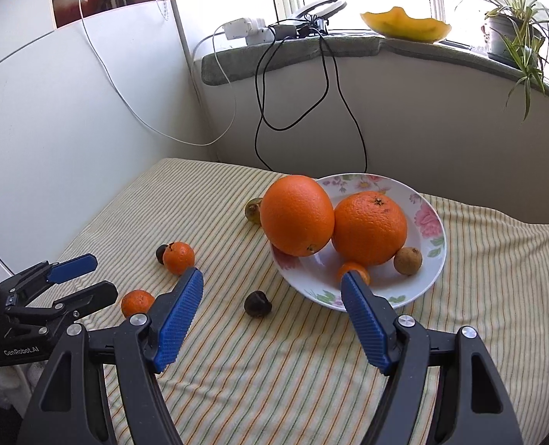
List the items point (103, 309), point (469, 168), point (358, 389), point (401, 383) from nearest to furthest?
1. point (401, 383)
2. point (358, 389)
3. point (103, 309)
4. point (469, 168)

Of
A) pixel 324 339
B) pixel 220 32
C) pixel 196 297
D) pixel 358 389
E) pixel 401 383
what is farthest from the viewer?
pixel 220 32

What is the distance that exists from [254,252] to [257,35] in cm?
47.4

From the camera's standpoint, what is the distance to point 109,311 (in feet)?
0.727

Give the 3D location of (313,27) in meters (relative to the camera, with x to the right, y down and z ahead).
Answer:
(0.103, -0.494, 0.447)

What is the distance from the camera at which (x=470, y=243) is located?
204mm

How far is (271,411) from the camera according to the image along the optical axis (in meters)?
0.139

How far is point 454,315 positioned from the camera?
15.9cm

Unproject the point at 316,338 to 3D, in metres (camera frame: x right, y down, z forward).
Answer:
(0.035, 0.096, 0.177)

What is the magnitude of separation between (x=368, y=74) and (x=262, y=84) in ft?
0.672

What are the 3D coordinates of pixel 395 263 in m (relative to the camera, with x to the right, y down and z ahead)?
(0.104, 0.036, 0.184)

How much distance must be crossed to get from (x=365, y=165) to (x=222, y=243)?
1.192 feet

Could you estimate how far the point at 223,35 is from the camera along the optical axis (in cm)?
47.4

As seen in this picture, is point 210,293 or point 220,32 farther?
point 220,32

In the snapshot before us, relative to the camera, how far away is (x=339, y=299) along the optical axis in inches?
7.00

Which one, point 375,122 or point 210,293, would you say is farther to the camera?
point 375,122

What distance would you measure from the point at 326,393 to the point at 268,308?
0.091m

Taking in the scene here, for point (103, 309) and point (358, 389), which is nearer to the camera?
point (358, 389)

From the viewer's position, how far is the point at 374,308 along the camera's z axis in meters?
0.083

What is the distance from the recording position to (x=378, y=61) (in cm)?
31.7

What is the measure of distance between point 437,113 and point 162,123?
0.589 metres

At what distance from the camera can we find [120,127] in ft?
1.289

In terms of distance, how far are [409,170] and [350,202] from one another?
331 mm
